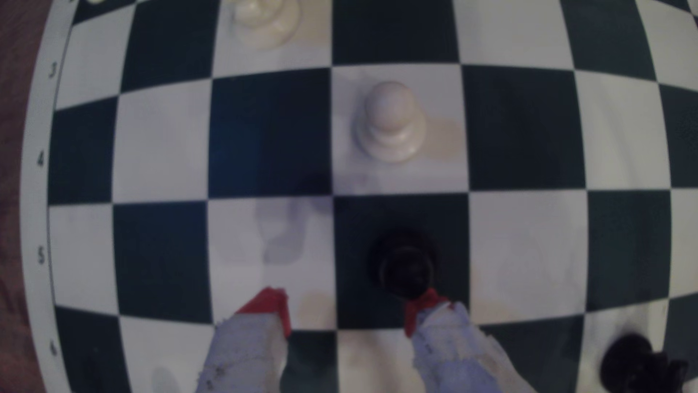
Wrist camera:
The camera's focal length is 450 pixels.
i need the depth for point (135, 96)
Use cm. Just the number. 12.4
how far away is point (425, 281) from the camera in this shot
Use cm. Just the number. 9.7
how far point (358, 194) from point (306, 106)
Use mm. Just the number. 28
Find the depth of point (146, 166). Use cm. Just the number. 12.3
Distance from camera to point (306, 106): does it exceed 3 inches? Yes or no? yes
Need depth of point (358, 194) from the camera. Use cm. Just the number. 12.0
